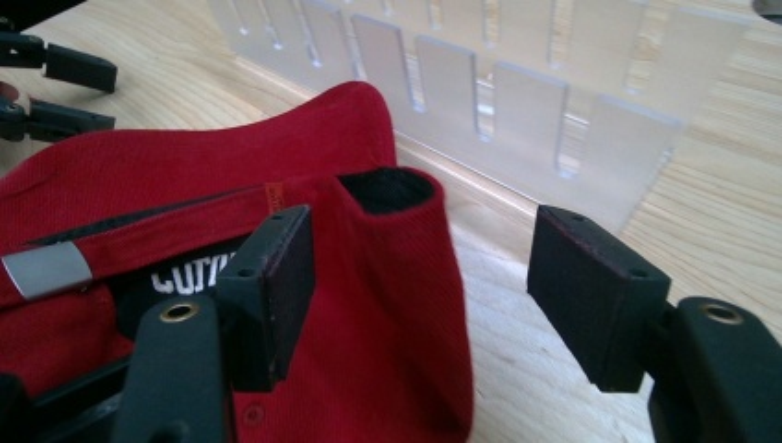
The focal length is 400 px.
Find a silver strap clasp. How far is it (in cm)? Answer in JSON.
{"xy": [45, 268], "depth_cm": 14.5}
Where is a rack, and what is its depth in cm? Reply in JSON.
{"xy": [517, 91], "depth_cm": 15.0}
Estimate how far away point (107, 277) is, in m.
0.158
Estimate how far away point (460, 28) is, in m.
0.230
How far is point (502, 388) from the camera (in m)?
0.145
